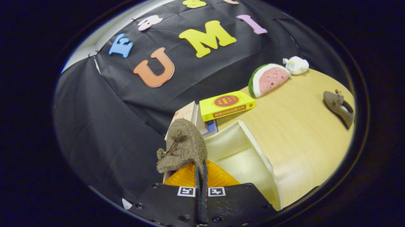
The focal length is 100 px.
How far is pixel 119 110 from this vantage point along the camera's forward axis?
66.8 centimetres

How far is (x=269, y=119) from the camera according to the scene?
14.02 inches

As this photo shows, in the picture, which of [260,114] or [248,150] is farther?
[260,114]

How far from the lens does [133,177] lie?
0.50 meters

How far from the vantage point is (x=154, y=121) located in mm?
902

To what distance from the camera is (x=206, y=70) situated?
0.69 metres

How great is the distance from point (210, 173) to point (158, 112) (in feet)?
2.87

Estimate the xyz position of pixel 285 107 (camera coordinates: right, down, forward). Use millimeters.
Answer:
(353, -38, 350)

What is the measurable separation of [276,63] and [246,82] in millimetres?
408

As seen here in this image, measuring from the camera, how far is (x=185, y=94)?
78.4 cm

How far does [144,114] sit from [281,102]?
1062 mm

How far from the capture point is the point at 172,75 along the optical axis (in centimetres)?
69.3

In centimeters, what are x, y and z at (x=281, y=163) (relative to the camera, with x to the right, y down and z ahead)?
(21.9, 16.1, 19.4)

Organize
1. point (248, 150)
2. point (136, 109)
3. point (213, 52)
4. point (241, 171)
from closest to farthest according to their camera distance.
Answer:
point (241, 171) < point (248, 150) < point (213, 52) < point (136, 109)

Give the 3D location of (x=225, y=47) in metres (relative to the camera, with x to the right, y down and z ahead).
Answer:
(0.148, -0.571, 0.583)

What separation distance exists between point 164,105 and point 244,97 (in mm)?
638

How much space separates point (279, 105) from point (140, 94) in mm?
999

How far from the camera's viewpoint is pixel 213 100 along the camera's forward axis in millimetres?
552

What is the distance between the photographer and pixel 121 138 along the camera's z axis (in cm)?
59.5

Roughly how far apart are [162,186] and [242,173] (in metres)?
0.26

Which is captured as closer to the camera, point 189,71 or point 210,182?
point 210,182

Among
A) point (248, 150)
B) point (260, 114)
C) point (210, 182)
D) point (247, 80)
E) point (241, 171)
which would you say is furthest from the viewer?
point (247, 80)

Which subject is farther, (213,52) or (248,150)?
(213,52)
